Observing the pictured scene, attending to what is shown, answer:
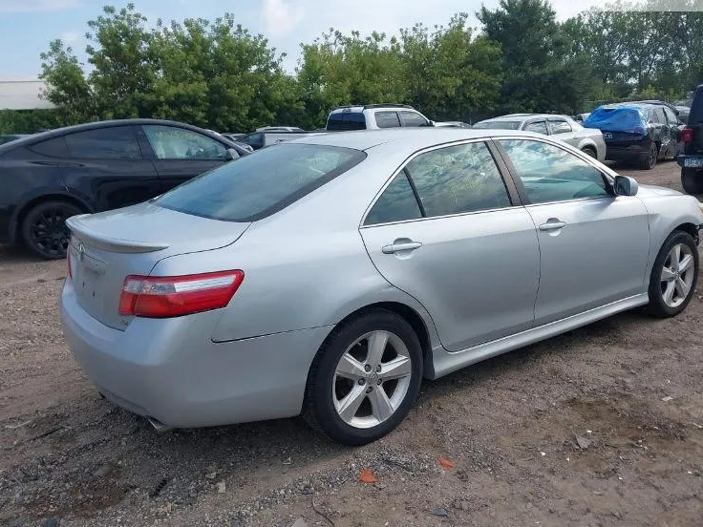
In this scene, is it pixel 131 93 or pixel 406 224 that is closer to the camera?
pixel 406 224

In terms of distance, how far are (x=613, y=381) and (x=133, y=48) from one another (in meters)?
23.1

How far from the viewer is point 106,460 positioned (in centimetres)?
342

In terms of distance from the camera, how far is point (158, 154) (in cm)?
845

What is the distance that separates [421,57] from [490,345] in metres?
29.1

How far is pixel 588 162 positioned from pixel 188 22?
2352 cm

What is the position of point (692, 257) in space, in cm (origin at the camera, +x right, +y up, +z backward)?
(267, 5, -525)

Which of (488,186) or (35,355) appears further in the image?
(35,355)

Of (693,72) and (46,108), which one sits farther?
(693,72)

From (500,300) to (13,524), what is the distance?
2.64 metres

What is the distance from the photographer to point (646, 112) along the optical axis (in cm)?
1578

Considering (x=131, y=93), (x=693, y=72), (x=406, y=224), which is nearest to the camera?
(x=406, y=224)

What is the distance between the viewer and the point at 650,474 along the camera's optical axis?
3.12 m

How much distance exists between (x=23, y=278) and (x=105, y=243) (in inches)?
188

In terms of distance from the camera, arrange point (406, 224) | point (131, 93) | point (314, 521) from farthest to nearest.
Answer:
point (131, 93) > point (406, 224) > point (314, 521)

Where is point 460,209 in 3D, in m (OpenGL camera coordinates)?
(0.62, 0.30, -3.83)

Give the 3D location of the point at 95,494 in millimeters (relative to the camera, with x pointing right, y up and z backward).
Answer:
(-1168, -1052, -3142)

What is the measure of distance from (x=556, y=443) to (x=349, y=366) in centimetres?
114

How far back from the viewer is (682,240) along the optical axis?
5.12 m

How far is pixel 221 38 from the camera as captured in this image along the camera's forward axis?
83.8 ft

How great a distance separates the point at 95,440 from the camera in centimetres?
362

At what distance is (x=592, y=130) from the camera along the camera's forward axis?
14650 mm

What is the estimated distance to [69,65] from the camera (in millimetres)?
23678
